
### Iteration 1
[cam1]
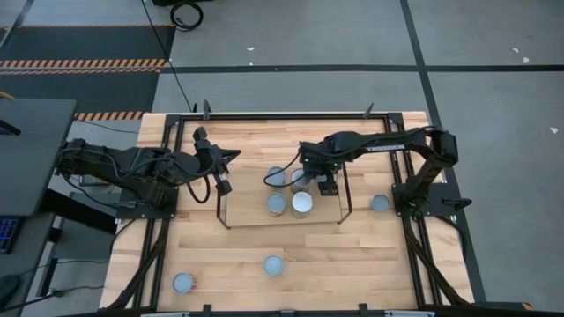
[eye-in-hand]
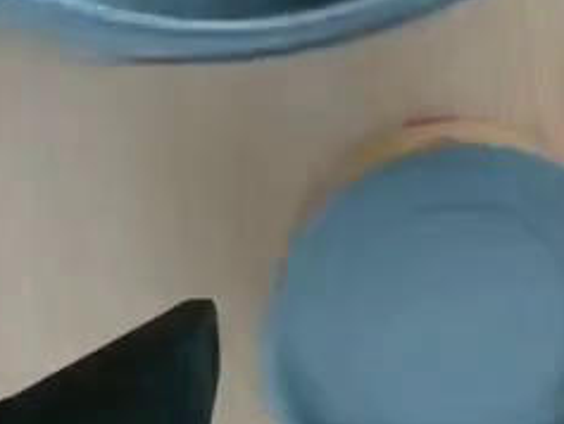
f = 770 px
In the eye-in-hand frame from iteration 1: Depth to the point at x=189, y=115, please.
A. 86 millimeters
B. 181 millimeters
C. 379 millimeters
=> B

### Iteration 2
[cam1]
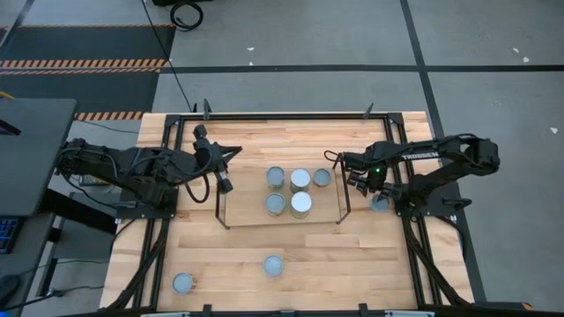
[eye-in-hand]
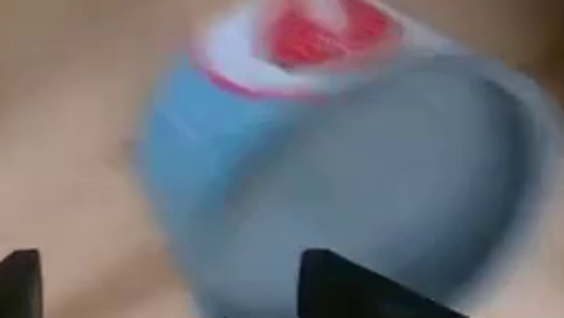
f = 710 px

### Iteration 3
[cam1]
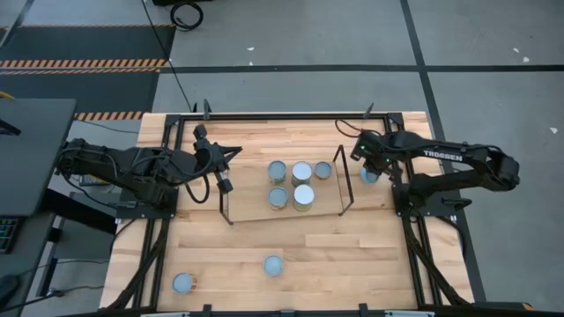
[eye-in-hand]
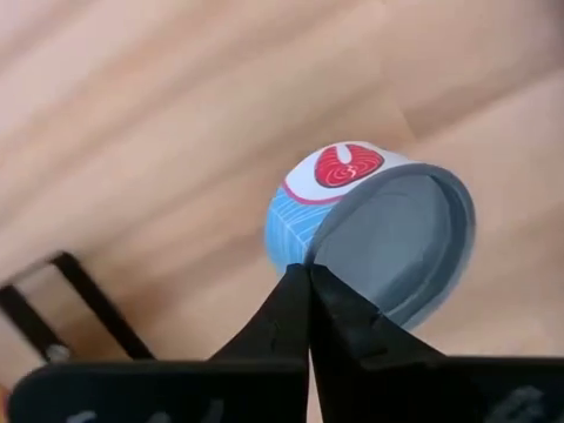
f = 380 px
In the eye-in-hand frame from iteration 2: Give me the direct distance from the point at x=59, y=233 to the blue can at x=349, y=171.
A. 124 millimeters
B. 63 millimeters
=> B
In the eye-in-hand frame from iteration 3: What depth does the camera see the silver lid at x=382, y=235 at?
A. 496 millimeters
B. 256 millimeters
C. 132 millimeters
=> C
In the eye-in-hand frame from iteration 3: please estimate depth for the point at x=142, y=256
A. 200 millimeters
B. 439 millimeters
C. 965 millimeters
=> A
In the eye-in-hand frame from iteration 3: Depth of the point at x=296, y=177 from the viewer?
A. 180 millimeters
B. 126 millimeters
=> B
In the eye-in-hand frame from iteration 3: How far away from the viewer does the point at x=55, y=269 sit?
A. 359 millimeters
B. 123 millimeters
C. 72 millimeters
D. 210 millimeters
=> D
